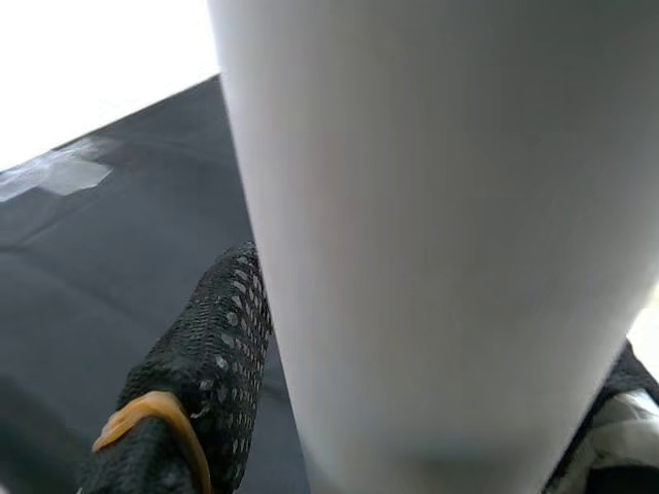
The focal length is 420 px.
> What is the distance between the camera and the leg at column 431, row 236? Answer in a sentence.
I'd estimate 1.8 inches.
> How far from the camera would you say point column 210, row 336 is? Answer in a sentence.
It's about 2.4 inches away.
> From the leg at column 431, row 236, how far is point column 210, row 336? Tell me briefly.
Estimated: 1.4 inches.
> Please estimate how far point column 58, row 288 lies from point column 375, row 269. Tell me briefly.
Approximately 10.3 inches.
> How much distance separates the camera from point column 90, row 190? Tell me briefly.
13.4 inches.
> Any idea how far point column 234, row 390 is from point column 90, row 190? Answer in a sentence.
It comes to 13.5 inches.
> Give an estimate of the distance between point column 621, row 243 and point column 188, row 316. Tell me briefly.
Roughly 2.3 inches.
> What is the depth value of point column 621, row 243? Answer in a sentence.
The depth is 1.9 inches.
